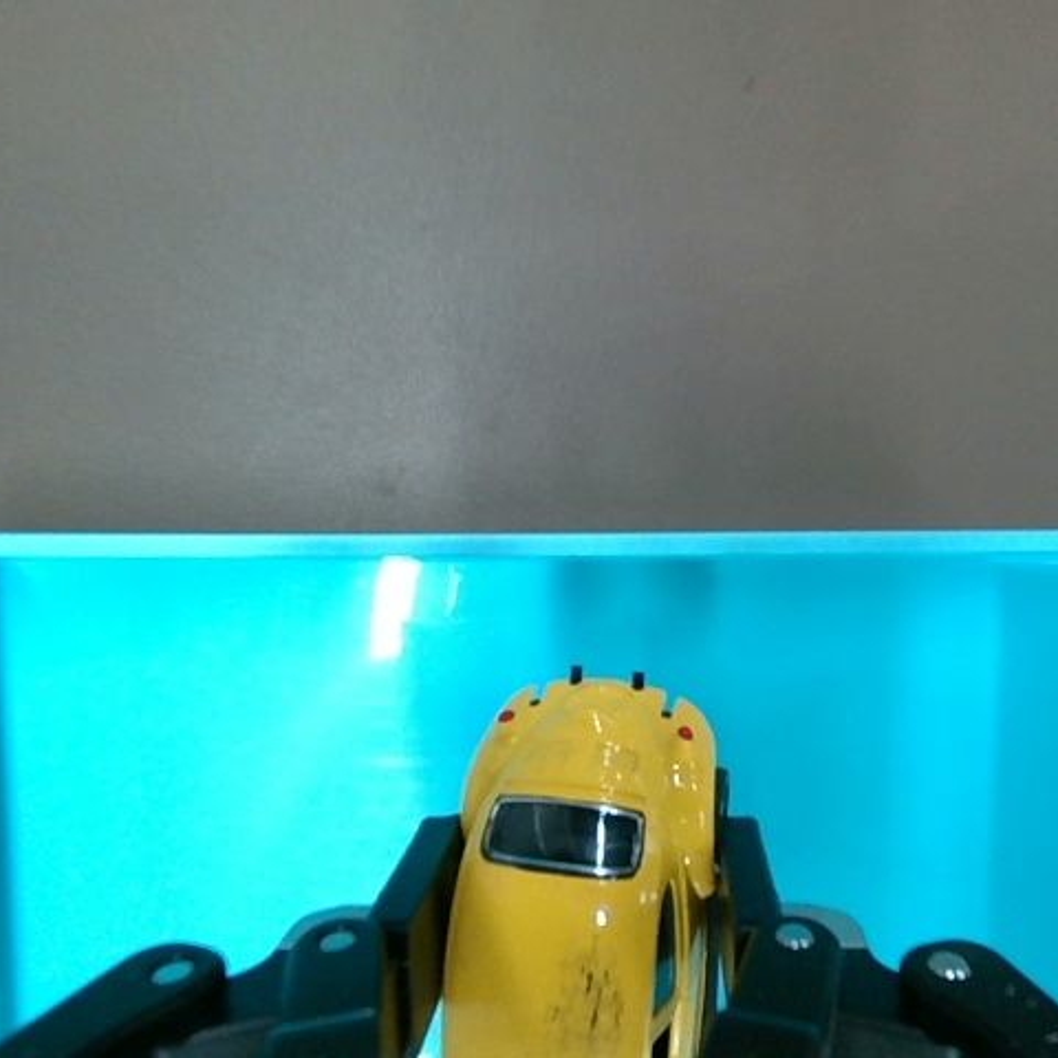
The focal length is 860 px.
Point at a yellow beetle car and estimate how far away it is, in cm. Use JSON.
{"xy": [589, 871], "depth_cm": 12.8}
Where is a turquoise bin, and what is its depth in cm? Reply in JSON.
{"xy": [195, 728], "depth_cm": 23.9}
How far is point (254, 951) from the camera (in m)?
0.245
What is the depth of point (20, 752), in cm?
23.4
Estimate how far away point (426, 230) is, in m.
0.243
